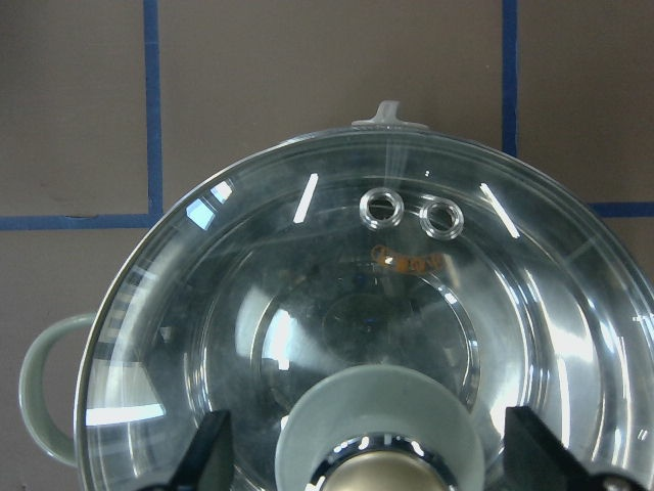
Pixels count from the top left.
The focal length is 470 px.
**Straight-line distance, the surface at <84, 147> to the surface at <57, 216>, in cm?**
5.2 centimetres.

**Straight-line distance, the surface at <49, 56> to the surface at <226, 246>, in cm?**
22.6 centimetres.

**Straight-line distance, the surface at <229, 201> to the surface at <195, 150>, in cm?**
14.7 centimetres.

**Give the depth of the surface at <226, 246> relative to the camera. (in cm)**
21.3 centimetres.

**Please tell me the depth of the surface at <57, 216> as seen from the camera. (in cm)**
32.9 centimetres.

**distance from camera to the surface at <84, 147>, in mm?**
326 millimetres.

